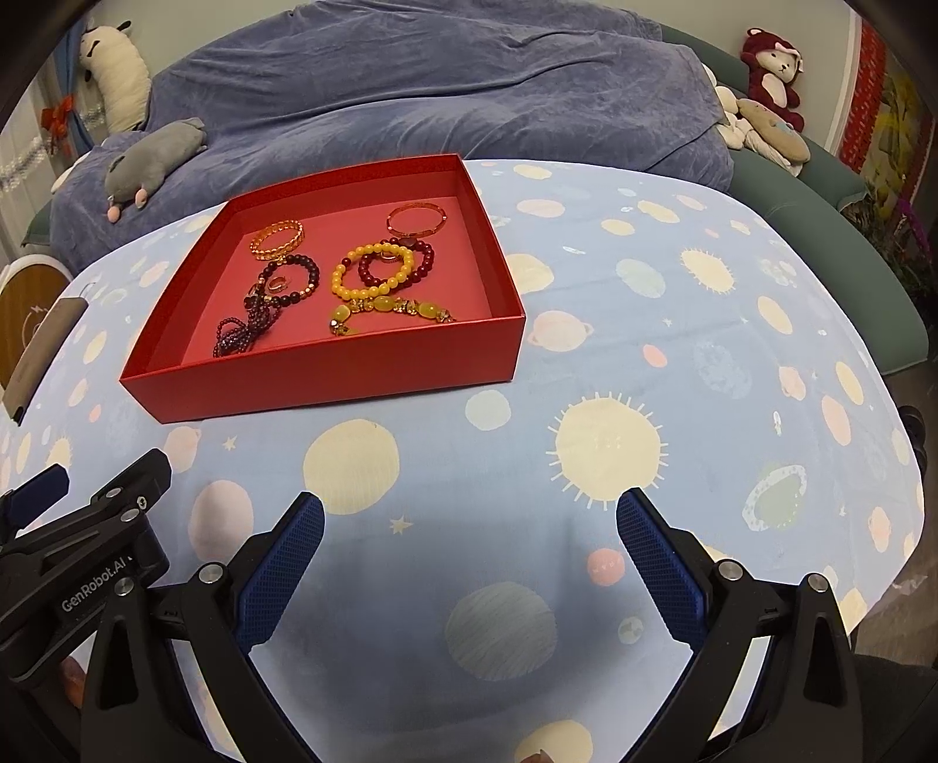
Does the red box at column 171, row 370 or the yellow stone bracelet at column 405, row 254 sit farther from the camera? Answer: the yellow stone bracelet
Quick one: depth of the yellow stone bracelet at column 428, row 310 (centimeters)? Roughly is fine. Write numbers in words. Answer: twenty-two centimetres
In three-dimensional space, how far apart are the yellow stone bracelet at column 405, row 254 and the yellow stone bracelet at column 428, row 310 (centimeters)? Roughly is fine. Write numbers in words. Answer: six centimetres
